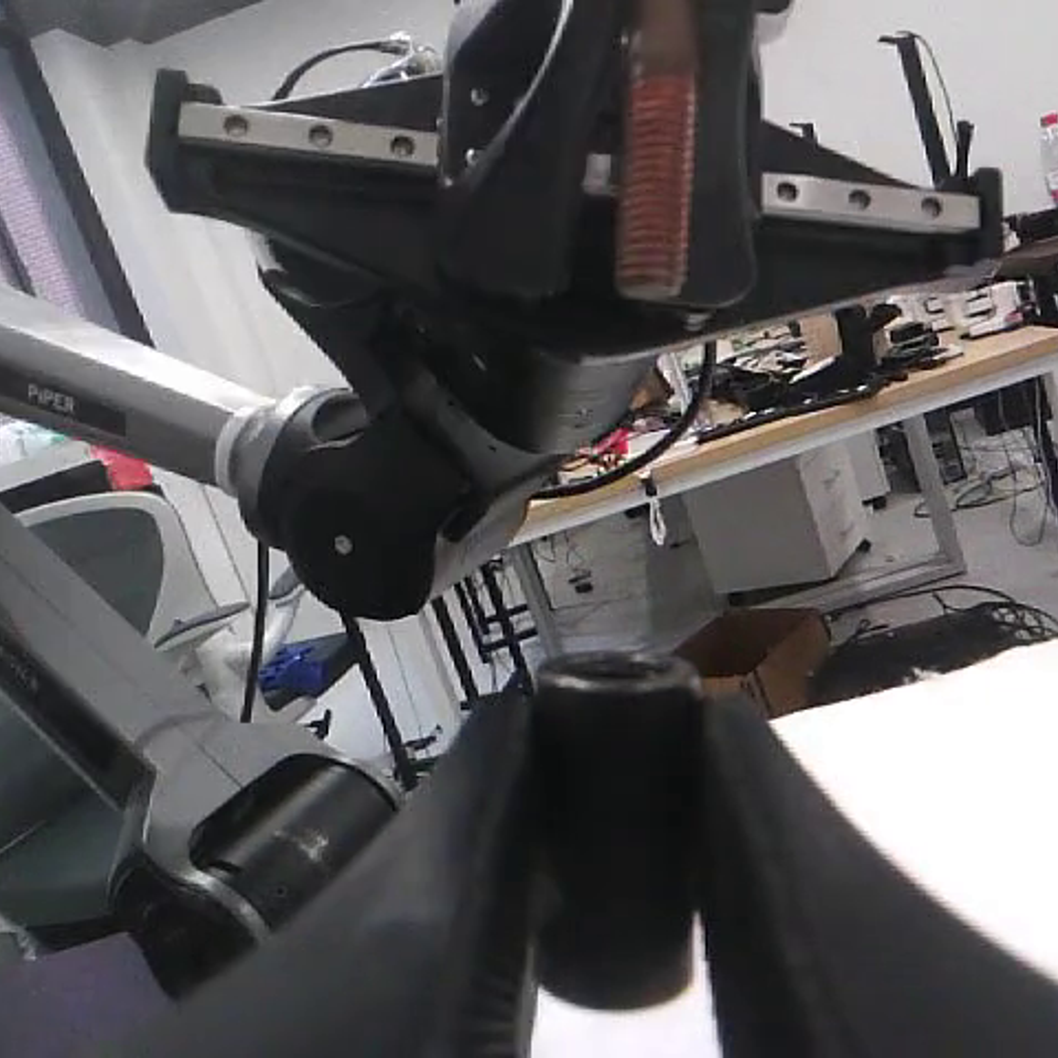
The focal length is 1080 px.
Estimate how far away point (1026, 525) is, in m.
3.008
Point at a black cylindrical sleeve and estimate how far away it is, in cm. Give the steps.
Location: (616, 884)
Edge pixels: (617, 651), (617, 1010)
Size in pixels = 1010 − 651 = 359 px
Actual size ≈ 3.4 cm
Distance = focal length × actual size ÷ size in pixels = 1080 × 3.4 ÷ 359 = 10.2 cm
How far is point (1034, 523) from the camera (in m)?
3.005
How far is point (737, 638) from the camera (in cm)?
228.9
